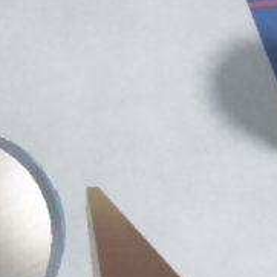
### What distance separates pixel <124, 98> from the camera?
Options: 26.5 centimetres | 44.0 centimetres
26.5 centimetres

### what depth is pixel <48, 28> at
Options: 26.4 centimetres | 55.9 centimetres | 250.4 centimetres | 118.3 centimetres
26.4 centimetres

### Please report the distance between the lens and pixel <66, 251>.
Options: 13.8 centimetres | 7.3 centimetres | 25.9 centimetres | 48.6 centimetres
25.9 centimetres

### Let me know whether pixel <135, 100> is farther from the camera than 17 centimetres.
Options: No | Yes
Yes

